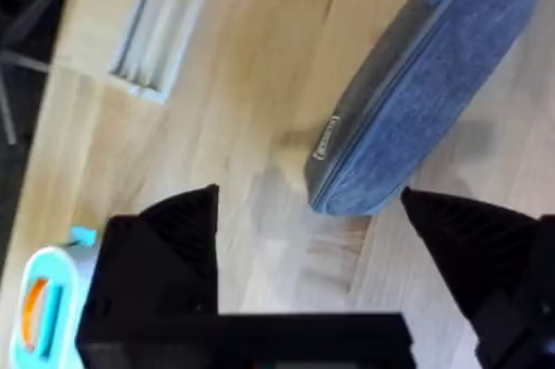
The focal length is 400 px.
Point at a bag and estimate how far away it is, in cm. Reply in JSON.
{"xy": [456, 27], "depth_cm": 26.1}
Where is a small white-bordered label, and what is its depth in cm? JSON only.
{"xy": [321, 151], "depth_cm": 31.4}
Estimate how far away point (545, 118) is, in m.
0.309
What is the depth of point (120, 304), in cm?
10.7
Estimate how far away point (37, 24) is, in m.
1.423
